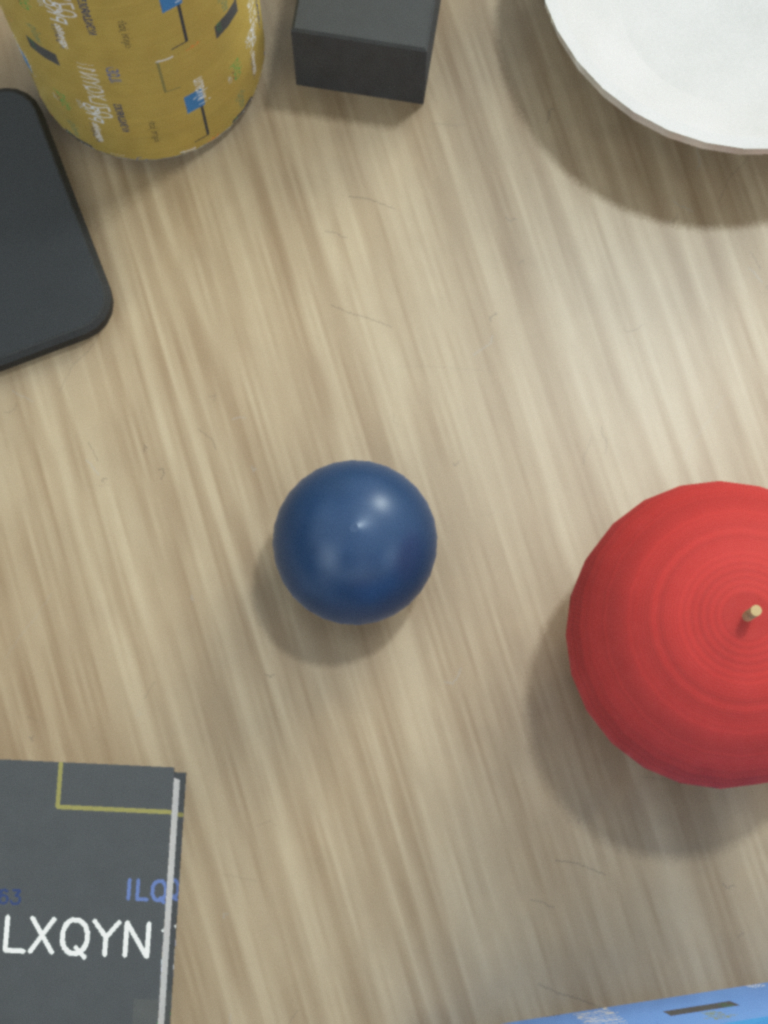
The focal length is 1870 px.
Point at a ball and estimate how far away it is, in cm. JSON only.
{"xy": [354, 542], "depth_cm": 46.5}
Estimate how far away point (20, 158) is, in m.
0.52
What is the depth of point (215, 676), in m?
0.50
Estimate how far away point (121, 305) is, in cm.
52.0
